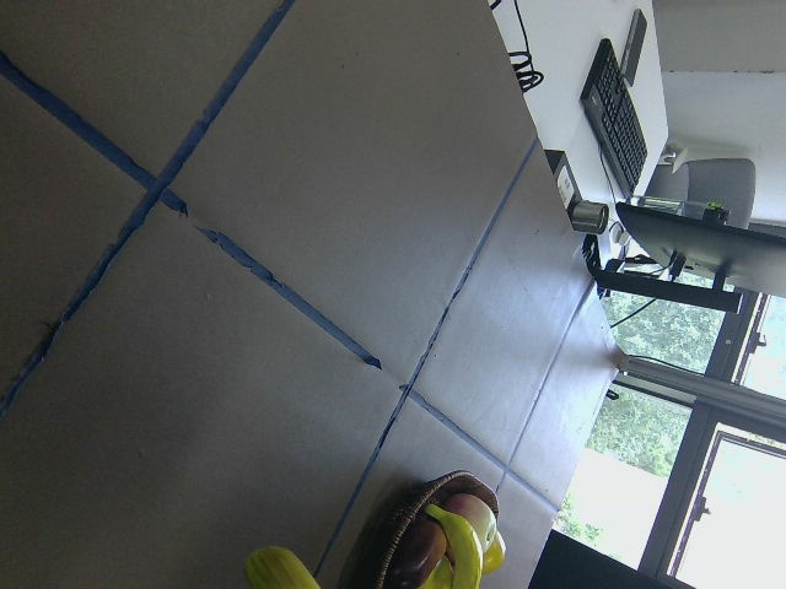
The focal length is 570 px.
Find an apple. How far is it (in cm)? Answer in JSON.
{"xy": [468, 506], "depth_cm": 77.7}
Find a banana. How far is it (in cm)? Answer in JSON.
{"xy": [462, 539], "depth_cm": 71.9}
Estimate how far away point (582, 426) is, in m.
1.29
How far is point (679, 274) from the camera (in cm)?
121.6
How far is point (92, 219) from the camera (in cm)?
35.5
